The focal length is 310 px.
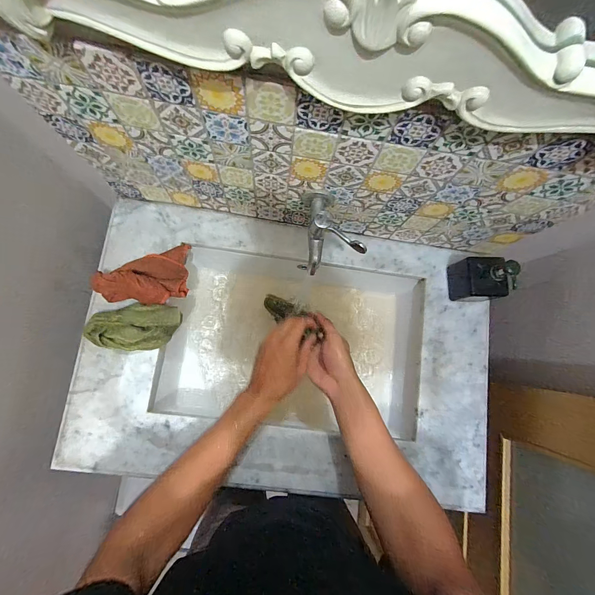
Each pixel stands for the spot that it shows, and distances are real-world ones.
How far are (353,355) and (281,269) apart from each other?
0.796 feet

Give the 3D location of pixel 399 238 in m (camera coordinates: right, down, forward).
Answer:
(0.188, -0.109, 0.575)

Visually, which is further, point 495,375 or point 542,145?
point 495,375

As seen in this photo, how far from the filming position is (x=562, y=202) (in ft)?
1.29

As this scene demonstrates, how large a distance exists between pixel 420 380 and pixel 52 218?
67.7cm

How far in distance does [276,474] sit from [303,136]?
0.49m

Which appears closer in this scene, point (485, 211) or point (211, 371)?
point (485, 211)

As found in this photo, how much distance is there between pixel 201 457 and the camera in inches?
15.57

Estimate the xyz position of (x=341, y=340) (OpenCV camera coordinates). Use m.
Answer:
(0.068, 0.066, 0.485)

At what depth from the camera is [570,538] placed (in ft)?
1.56

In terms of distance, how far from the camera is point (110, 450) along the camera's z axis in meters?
0.49

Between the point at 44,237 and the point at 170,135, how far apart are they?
305 mm

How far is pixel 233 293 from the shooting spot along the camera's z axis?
0.67 meters

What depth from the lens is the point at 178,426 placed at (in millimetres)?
504

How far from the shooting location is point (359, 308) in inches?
27.43

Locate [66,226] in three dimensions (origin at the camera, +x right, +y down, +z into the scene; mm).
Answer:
(-397, -121, 535)

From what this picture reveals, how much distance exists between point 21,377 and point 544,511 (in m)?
0.89

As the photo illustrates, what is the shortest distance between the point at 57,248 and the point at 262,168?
388 mm

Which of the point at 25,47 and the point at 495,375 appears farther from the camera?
the point at 495,375

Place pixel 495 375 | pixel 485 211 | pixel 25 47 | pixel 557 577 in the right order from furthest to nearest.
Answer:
pixel 495 375 → pixel 557 577 → pixel 485 211 → pixel 25 47

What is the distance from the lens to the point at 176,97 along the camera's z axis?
1.012 feet

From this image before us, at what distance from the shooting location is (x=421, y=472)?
1.701ft

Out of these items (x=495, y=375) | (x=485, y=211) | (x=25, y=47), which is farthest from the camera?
(x=495, y=375)
